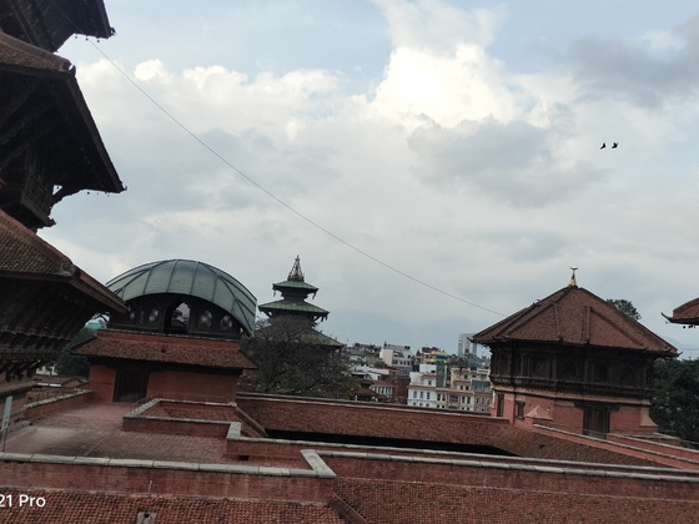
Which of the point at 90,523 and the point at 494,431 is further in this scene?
the point at 494,431

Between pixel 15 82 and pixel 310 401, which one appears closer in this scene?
pixel 15 82

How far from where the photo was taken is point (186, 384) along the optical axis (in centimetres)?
2609

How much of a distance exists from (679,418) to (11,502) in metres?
53.0

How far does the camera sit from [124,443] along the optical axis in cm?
1431

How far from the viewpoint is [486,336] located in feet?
105

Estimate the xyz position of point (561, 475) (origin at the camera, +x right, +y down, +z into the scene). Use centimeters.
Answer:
(490, 497, 1401)

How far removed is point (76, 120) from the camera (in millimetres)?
11598

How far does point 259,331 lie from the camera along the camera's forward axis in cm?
4255

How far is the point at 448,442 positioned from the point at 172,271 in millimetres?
15279

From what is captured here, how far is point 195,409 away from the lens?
76.0ft

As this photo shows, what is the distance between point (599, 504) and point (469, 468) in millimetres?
3202

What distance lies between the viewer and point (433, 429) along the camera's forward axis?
28.6 m

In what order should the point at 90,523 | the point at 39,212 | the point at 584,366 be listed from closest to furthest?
the point at 90,523, the point at 39,212, the point at 584,366

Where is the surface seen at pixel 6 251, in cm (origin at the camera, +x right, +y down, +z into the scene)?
(-538, -17, 947)

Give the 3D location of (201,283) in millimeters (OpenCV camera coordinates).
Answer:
(-6947, 1030, 28328)

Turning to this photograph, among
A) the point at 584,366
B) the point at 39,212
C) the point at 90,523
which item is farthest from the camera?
the point at 584,366

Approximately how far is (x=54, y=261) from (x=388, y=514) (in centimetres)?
847

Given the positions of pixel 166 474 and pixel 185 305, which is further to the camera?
pixel 185 305

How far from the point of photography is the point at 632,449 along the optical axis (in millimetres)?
21287

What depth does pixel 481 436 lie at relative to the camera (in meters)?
29.0

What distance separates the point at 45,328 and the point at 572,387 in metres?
22.9

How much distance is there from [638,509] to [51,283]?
44.3ft
